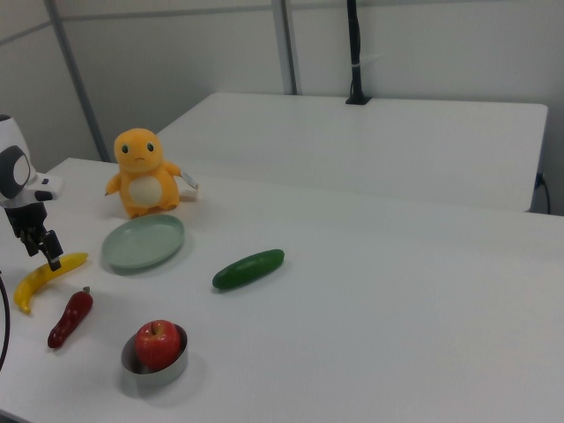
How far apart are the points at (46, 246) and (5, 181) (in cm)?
20.7
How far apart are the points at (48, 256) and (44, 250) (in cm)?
1.3
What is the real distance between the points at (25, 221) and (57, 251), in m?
0.090
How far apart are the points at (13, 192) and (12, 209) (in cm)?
13.4
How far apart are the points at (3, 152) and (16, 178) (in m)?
0.051
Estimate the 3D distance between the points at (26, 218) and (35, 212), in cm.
2.0
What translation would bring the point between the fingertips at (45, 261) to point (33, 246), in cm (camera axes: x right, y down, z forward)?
-3.3, -3.3, 1.5
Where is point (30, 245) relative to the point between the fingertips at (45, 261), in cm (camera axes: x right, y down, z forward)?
-3.7, -3.5, 0.7
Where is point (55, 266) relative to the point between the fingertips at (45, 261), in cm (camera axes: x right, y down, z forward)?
4.0, 0.8, -4.2
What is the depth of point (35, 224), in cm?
111.9
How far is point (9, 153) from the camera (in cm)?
97.9
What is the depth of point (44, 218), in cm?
113.5
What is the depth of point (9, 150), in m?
0.987
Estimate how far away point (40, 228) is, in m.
1.131
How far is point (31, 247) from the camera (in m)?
1.217
